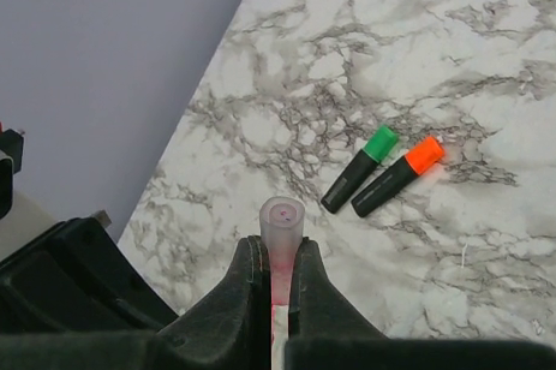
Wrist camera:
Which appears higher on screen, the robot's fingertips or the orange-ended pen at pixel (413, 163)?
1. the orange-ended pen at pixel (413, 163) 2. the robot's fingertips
1
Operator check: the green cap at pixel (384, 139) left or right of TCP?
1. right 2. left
1
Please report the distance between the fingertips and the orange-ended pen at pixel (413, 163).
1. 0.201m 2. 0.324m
2
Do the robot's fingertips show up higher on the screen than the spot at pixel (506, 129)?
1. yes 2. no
2
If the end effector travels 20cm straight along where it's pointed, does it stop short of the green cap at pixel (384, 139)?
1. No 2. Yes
2
